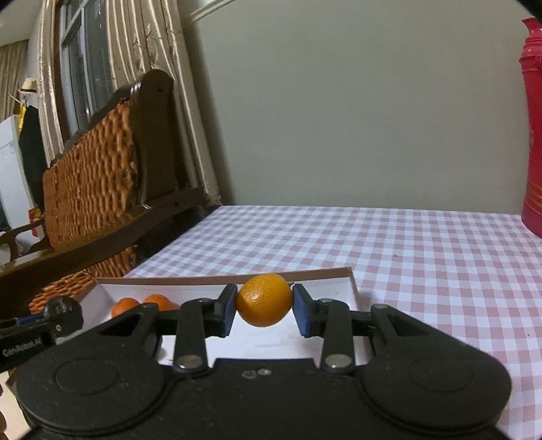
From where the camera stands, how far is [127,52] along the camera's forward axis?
52.6 cm

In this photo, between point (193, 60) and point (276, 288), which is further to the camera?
point (193, 60)

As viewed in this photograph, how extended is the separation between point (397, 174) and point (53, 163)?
1749 millimetres

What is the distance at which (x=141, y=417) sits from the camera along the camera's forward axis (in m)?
0.04

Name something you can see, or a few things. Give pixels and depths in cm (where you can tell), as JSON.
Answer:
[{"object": "orange", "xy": [264, 300], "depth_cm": 12.4}, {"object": "red flask", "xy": [533, 135]}]

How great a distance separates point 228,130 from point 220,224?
0.24 metres

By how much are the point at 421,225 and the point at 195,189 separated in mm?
481

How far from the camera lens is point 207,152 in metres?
0.60

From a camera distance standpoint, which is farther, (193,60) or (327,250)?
(193,60)

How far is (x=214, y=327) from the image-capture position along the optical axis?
9.4 cm

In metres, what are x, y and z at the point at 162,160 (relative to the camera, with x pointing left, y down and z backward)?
(0.245, -0.161, -0.556)

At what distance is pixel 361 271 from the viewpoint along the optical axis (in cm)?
28.3

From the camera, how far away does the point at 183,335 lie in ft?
0.22

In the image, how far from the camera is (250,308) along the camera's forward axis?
124 millimetres

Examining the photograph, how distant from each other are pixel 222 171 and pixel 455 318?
0.60 meters

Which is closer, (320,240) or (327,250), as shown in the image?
(327,250)

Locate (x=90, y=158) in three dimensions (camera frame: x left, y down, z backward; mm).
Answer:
(560, -226, -649)

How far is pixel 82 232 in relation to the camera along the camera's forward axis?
75.4cm
